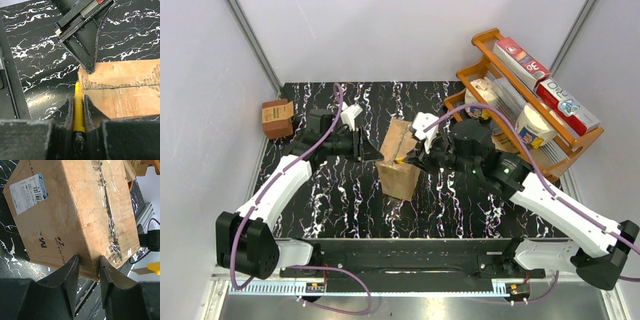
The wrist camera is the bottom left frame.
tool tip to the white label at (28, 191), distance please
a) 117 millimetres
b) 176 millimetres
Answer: a
